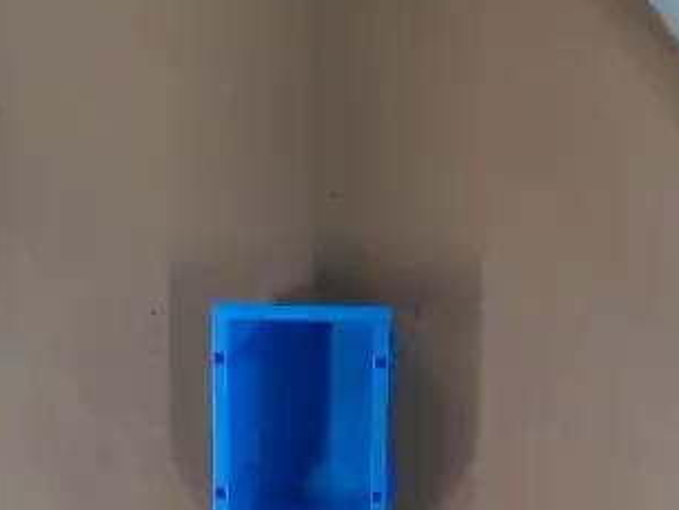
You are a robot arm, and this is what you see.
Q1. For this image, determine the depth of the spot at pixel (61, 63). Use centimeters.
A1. Somewhere near 64.8cm.

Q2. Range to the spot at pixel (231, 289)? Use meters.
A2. Approximately 0.634m.

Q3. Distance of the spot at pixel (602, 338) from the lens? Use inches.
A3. Close to 23.4in.

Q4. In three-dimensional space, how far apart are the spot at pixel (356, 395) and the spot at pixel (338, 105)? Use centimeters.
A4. Just about 20.6cm.

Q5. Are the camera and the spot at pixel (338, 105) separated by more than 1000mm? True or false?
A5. false

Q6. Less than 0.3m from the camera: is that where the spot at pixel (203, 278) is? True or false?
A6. false

